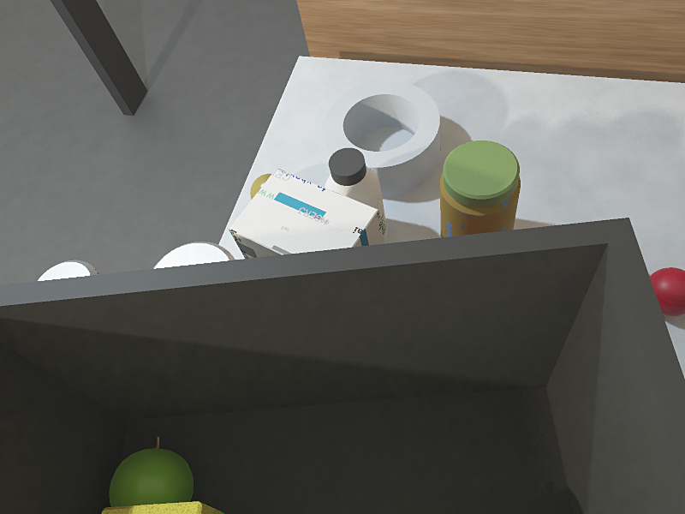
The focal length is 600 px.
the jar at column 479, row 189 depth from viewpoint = 458 millimetres.
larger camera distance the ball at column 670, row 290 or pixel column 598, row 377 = The ball at column 670, row 290.
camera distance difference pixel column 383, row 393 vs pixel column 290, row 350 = 82 millimetres.
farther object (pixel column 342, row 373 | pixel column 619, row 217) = Pixel column 619, row 217.
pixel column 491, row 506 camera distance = 438 millimetres.
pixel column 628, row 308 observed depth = 275 millimetres.
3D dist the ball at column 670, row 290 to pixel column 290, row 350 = 302 millimetres.
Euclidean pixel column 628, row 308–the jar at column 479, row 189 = 200 millimetres.
